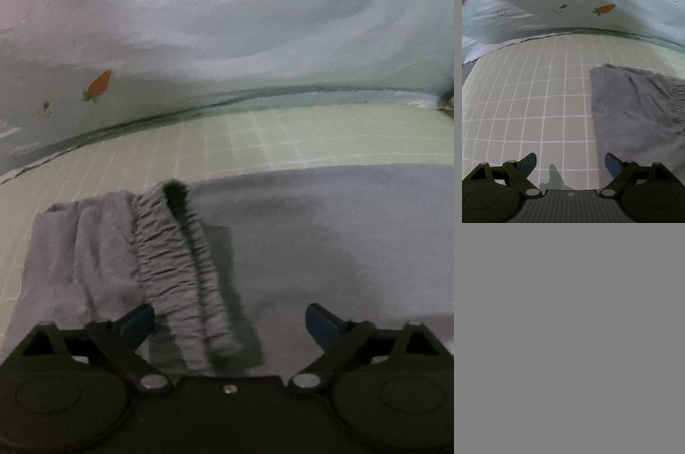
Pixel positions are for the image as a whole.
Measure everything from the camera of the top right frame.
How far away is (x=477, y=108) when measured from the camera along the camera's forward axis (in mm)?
251

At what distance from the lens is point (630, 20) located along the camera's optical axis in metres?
0.301

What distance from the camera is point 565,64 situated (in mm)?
294

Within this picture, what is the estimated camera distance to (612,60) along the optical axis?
297 mm

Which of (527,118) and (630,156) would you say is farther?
(527,118)

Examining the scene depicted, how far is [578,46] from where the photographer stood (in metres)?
0.333

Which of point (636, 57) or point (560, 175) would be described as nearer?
point (560, 175)

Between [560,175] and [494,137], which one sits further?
[494,137]

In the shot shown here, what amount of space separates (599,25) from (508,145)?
417mm

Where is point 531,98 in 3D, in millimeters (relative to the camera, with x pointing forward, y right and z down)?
(249, -84, -27)

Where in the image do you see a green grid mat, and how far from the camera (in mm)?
[527, 102], 245 mm

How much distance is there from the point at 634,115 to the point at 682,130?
0.120m

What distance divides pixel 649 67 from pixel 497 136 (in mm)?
394

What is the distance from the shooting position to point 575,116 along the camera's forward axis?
8.82 inches

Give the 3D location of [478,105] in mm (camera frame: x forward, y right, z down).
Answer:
(255, -236, -21)

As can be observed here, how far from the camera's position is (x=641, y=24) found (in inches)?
12.10

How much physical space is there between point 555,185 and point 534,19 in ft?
1.459

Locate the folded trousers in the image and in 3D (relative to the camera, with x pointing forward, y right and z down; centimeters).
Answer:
(636,116), at (21.1, 11.2, 0.8)

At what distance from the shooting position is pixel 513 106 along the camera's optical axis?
0.243 meters
